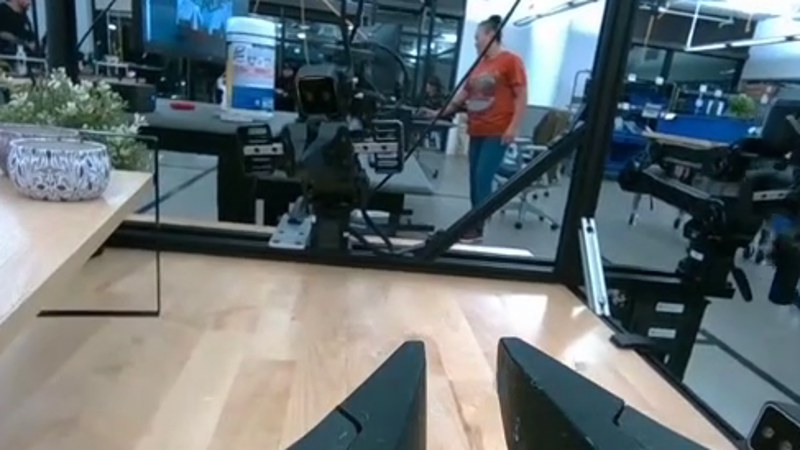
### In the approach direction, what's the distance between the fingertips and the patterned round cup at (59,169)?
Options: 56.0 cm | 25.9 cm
25.9 cm

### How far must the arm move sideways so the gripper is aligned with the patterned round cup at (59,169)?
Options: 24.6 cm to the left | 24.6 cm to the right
24.6 cm to the left

